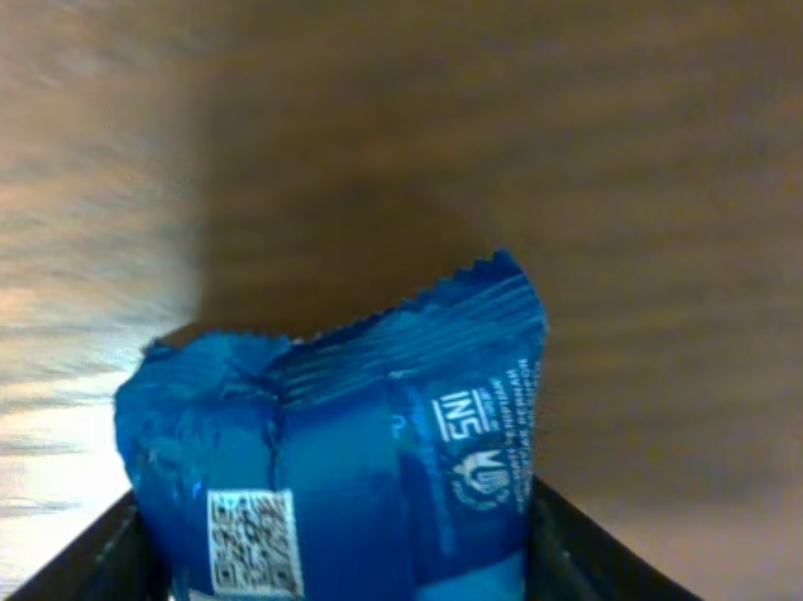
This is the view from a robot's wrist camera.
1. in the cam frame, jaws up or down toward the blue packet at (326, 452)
up
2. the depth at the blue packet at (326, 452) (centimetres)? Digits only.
6.9
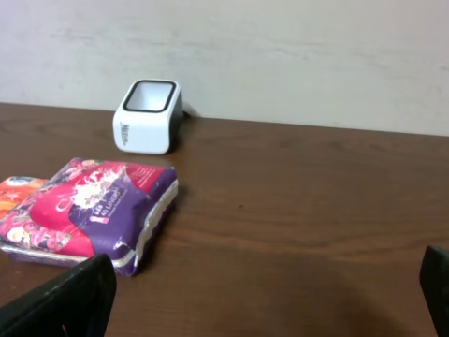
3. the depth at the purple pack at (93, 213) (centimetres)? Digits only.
27.7
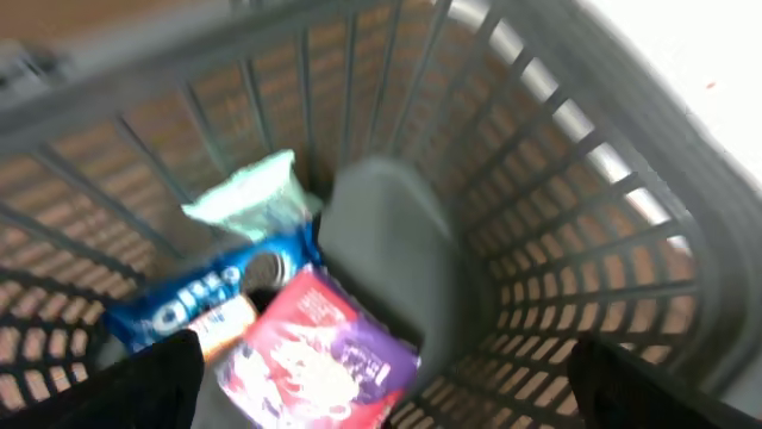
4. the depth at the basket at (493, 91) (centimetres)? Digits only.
29.4
